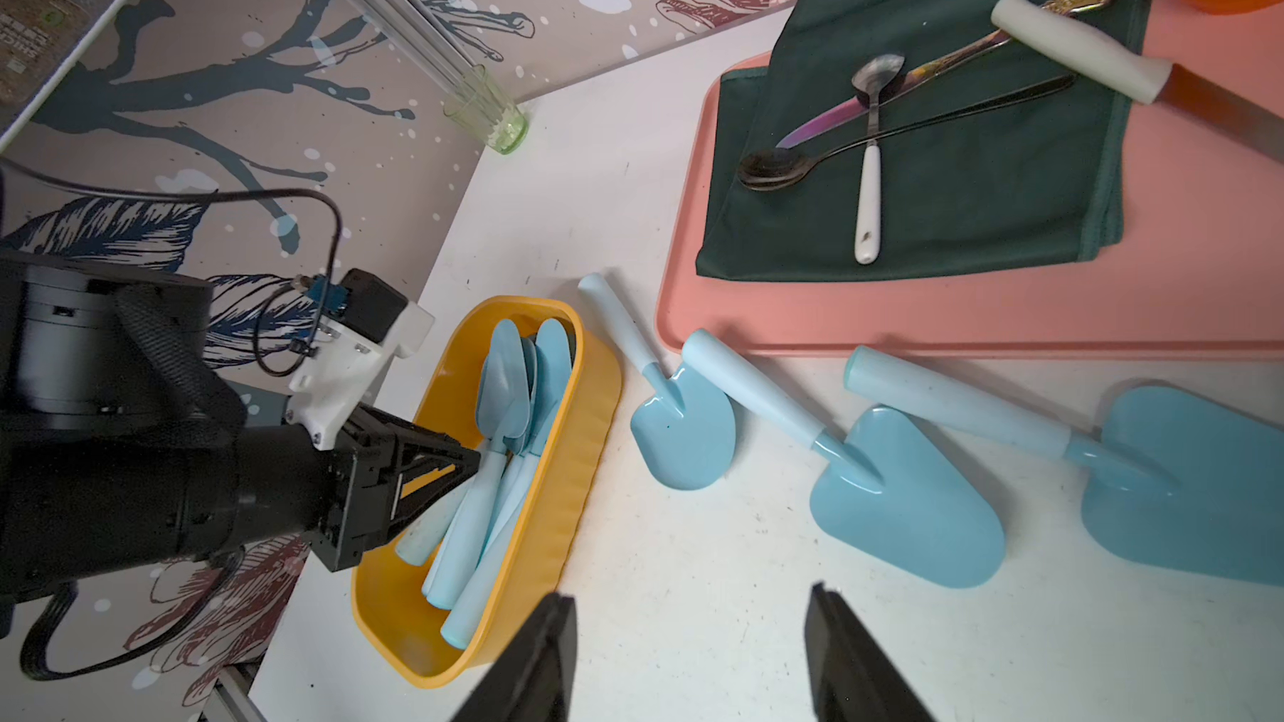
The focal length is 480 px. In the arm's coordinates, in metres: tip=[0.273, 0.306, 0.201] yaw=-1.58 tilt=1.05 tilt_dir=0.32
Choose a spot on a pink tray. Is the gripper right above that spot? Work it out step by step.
Pink tray: pixel (1219, 289)
Going straight down, the gripper lands at: (870, 620)
Offset right in the picture ≈ 0.178 m
Offset up in the picture ≈ 0.127 m
Picture right, in the arm's axes = (cos(yaw), sin(yaw)) = (cos(-1.58), sin(-1.58)) = (-0.009, -1.000)
Picture up, in the arm's axes = (-sin(yaw), cos(yaw)) = (1.000, -0.009)
Move = offset right × picture right + offset up × picture up = 0.178 × (-0.009, -1.000) + 0.127 × (1.000, -0.009) = (0.125, -0.179) m
New position = tip + move = (0.273, 0.306) + (0.125, -0.179) = (0.398, 0.127) m
Distance to move = √(0.125² + (-0.179)²) = 0.218 m
Lined up (within 0.02 m)? 0.218 ≥ 0.02, so no
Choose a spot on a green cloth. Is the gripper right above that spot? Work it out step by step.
Green cloth: pixel (961, 202)
Going straight down, the gripper lands at: (870, 620)
Offset right in the picture ≈ 0.091 m
Offset up in the picture ≈ 0.210 m
Picture right, in the arm's axes = (cos(yaw), sin(yaw)) = (cos(-1.58), sin(-1.58)) = (-0.009, -1.000)
Picture up, in the arm's axes = (-sin(yaw), cos(yaw)) = (1.000, -0.009)
Move = offset right × picture right + offset up × picture up = 0.091 × (-0.009, -1.000) + 0.210 × (1.000, -0.009) = (0.209, -0.093) m
New position = tip + move = (0.273, 0.306) + (0.209, -0.093) = (0.482, 0.213) m
Distance to move = √(0.209² + (-0.093)²) = 0.229 m
Lined up (within 0.02 m)? 0.229 ≥ 0.02, so no
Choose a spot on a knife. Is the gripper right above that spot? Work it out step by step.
Knife: pixel (1071, 57)
Going straight down, the gripper lands at: (870, 620)
Offset right in the picture ≈ 0.164 m
Offset up in the picture ≈ 0.271 m
Picture right, in the arm's axes = (cos(yaw), sin(yaw)) = (cos(-1.58), sin(-1.58)) = (-0.009, -1.000)
Picture up, in the arm's axes = (-sin(yaw), cos(yaw)) = (1.000, -0.009)
Move = offset right × picture right + offset up × picture up = 0.164 × (-0.009, -1.000) + 0.271 × (1.000, -0.009) = (0.270, -0.166) m
New position = tip + move = (0.273, 0.306) + (0.270, -0.166) = (0.543, 0.140) m
Distance to move = √(0.270² + (-0.166)²) = 0.317 m
Lined up (within 0.02 m)? 0.317 ≥ 0.02, so no
